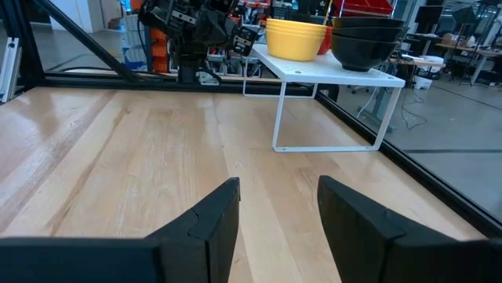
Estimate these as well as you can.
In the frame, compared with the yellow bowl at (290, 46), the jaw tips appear lower.
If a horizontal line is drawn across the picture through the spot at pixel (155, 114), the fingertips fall below it.
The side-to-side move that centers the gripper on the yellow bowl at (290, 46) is 5.9 centimeters to the right.
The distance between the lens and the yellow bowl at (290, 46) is 47.0 centimeters.
